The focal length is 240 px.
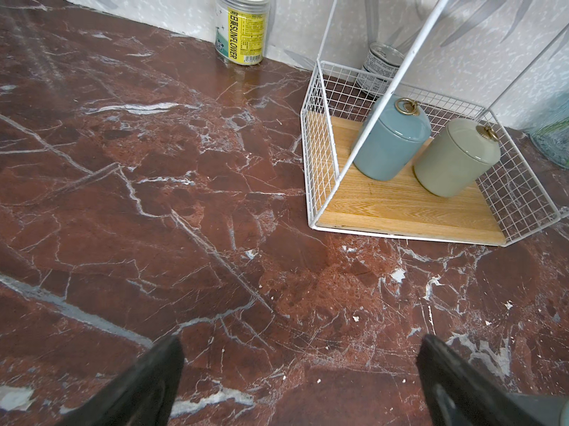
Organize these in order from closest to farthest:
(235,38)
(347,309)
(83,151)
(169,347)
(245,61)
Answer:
(169,347), (347,309), (83,151), (235,38), (245,61)

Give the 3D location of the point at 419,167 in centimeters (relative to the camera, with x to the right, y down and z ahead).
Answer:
(19.8, -6.2, 33.6)

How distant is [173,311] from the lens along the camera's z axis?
211mm

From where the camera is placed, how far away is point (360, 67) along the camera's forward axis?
47.6 centimetres

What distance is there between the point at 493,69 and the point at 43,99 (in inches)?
29.70

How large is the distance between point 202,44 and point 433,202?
440 millimetres

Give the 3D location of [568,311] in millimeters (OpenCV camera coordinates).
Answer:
(391, 127, 304)

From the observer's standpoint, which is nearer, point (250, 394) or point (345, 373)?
point (250, 394)

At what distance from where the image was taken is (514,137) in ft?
1.713

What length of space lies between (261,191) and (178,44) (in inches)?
11.42

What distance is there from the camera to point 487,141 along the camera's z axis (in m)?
0.279

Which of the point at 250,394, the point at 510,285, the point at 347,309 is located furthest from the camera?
the point at 510,285

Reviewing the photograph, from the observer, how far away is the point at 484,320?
10.57 inches

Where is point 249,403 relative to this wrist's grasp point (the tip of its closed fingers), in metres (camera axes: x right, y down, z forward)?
(-0.033, 0.090, 0.095)

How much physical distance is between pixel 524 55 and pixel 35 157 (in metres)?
0.801

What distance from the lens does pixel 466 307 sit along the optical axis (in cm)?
27.1

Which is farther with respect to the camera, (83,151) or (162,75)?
(162,75)

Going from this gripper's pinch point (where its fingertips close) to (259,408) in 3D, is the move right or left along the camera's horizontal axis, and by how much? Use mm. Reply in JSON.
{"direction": "left", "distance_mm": 25}

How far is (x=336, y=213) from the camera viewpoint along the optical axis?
0.929 feet

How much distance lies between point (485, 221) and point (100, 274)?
1.549 ft

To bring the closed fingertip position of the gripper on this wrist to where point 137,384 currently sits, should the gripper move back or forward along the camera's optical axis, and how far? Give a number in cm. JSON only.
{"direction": "back", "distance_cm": 2.1}

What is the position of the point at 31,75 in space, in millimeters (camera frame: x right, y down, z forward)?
(-298, -153, 302)

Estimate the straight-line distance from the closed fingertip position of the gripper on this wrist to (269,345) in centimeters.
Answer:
13.2

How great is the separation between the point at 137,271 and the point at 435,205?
36.6 centimetres

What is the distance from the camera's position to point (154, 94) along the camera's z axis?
33.1 centimetres

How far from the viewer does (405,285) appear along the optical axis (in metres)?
0.269

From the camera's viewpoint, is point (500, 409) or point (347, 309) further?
point (347, 309)
